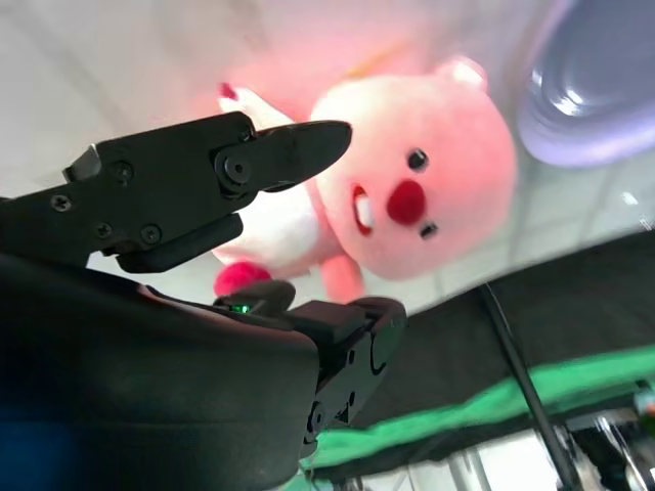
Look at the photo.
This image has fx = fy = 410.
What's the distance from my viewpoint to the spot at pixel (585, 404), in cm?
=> The spot at pixel (585, 404) has a depth from the camera of 119.3 centimetres.
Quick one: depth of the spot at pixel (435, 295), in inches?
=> The distance between the lens and the spot at pixel (435, 295) is 21.0 inches.
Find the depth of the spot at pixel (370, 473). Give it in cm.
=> Seen from the camera, the spot at pixel (370, 473) lies at a depth of 109.2 centimetres.
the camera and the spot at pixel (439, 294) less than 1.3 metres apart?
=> yes
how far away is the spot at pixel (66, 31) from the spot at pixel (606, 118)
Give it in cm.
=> The estimated distance from the spot at pixel (66, 31) to the spot at pixel (606, 118) is 35.0 centimetres.
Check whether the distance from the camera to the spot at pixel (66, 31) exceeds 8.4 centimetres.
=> yes
